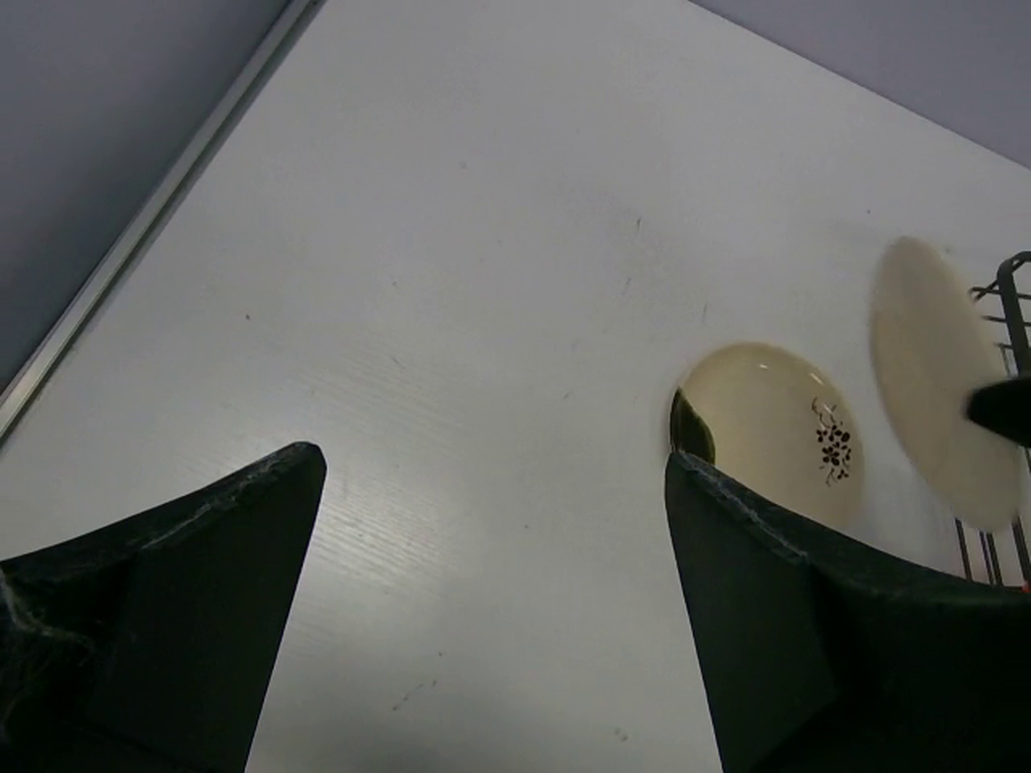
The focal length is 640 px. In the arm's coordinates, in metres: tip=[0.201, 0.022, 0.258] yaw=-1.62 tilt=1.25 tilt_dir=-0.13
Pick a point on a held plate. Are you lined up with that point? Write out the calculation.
Held plate: pixel (943, 379)
Where the gripper would land if lowered straight down: (409, 561)
Offset right in the image ≈ 0.202 m
Offset up in the image ≈ 0.061 m
Image right, in the arm's axes = (cos(yaw), sin(yaw)) = (cos(-1.62), sin(-1.62)) = (-0.049, -0.999)
Image up, in the arm's axes = (-sin(yaw), cos(yaw)) = (0.999, -0.049)
Move = offset right · image right + offset up · image up = 0.202 · (-0.049, -0.999) + 0.061 · (0.999, -0.049) = (0.051, -0.205) m
Goal = tip + move = (0.201, 0.022) + (0.051, -0.205) = (0.252, -0.183) m
Distance to move = √(0.051² + (-0.205)²) = 0.211 m
Lined up (within 0.02 m)? 0.211 ≥ 0.02, so no
